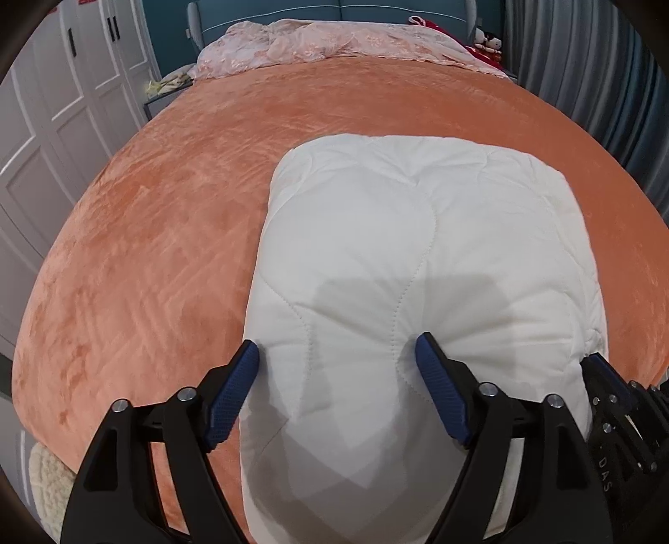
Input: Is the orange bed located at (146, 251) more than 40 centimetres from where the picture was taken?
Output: No
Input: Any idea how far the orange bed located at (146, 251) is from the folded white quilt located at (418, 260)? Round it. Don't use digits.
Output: Thirty-one centimetres
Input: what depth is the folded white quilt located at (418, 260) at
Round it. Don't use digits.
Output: Thirteen centimetres
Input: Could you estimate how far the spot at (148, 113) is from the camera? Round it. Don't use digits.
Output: One hundred twenty-two centimetres
